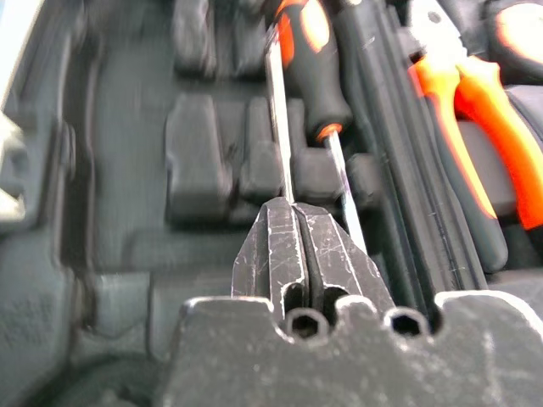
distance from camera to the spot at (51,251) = 10.8 centimetres
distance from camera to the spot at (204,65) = 15.8 centimetres
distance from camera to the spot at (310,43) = 16.0 centimetres
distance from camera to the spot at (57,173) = 11.8 centimetres
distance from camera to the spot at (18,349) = 9.7 centimetres
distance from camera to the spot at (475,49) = 17.8 centimetres
